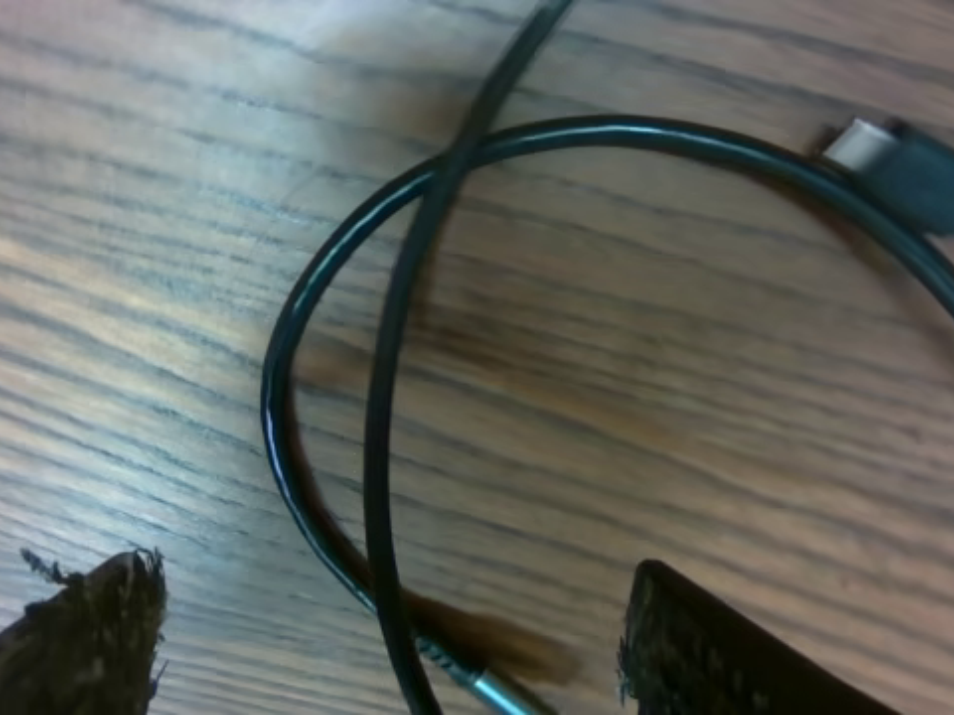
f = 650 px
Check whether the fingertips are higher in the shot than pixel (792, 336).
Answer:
no
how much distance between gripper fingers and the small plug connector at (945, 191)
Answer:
11.3 cm
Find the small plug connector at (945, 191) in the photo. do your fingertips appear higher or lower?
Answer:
lower
